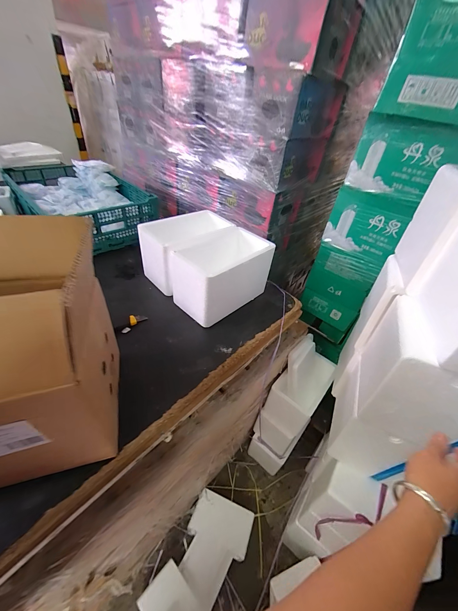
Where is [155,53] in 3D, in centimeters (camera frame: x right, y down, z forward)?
(-29.4, -100.5, 99.6)

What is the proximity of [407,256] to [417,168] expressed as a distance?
251 millimetres

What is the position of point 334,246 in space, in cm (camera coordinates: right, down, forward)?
(38.8, -21.8, 91.8)

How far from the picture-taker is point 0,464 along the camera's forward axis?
0.36 metres

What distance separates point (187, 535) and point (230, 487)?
23.5cm

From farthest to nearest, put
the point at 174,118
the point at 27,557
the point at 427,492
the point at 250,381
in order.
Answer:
the point at 174,118 > the point at 250,381 > the point at 27,557 > the point at 427,492

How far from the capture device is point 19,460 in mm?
368

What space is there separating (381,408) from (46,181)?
5.130ft

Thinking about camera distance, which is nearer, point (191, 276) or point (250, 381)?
point (191, 276)

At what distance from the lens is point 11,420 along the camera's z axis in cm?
30.6

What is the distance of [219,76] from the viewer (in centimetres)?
84.7

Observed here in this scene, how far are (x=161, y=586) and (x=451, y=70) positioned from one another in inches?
63.26

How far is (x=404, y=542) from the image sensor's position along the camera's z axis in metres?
0.26

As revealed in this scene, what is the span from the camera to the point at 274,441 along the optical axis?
107.8cm

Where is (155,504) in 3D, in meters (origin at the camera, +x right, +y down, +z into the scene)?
(-0.184, 0.496, 0.623)

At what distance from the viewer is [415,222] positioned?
0.61 meters

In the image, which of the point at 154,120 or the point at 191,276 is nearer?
the point at 191,276

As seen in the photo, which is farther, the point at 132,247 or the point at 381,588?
the point at 132,247

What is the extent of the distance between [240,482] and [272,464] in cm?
17.0

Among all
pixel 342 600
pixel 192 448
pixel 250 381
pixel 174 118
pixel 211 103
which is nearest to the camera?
pixel 342 600

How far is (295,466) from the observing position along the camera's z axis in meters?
1.18

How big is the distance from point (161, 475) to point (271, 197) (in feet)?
3.04

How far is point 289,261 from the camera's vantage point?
1254 millimetres
